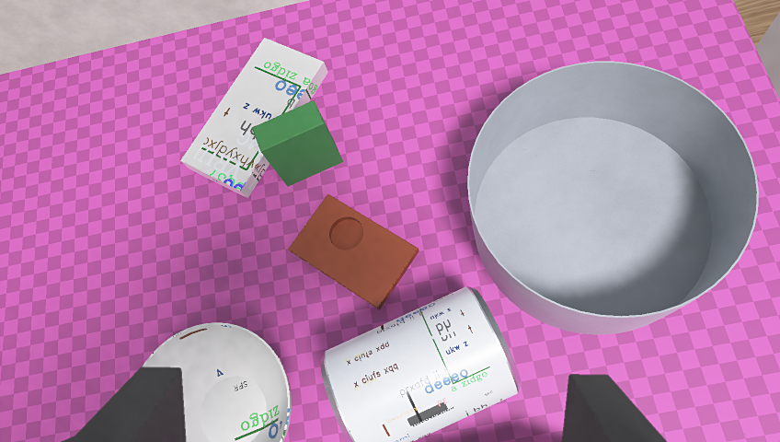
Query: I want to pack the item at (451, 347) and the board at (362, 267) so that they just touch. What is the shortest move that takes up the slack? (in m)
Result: 0.03 meters
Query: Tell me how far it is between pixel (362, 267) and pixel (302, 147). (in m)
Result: 0.10 meters
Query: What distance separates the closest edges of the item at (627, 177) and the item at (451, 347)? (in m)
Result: 0.02 meters
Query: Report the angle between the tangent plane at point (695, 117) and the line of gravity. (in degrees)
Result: 2 degrees
